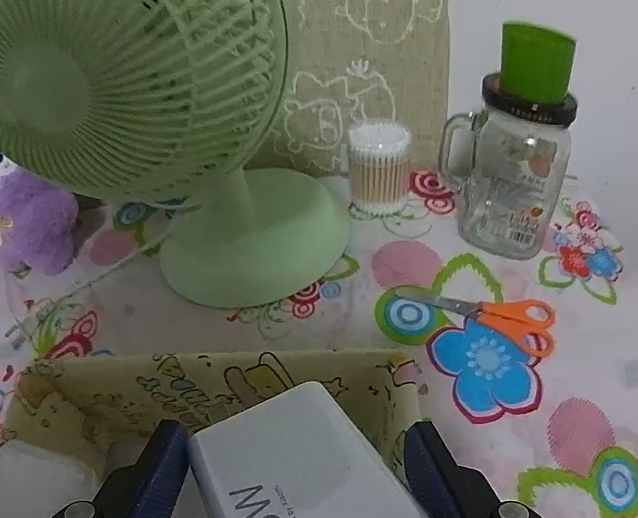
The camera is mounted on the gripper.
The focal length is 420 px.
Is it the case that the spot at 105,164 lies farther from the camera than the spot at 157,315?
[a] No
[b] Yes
[a]
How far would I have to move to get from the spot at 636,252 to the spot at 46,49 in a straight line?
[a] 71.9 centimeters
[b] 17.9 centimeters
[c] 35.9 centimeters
[a]
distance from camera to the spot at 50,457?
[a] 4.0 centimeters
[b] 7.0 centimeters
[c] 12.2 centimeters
[c]
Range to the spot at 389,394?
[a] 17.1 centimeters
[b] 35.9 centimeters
[a]
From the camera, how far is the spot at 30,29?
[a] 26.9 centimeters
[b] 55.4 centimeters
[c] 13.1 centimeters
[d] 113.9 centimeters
[c]
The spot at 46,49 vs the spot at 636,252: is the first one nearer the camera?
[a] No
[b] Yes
[b]
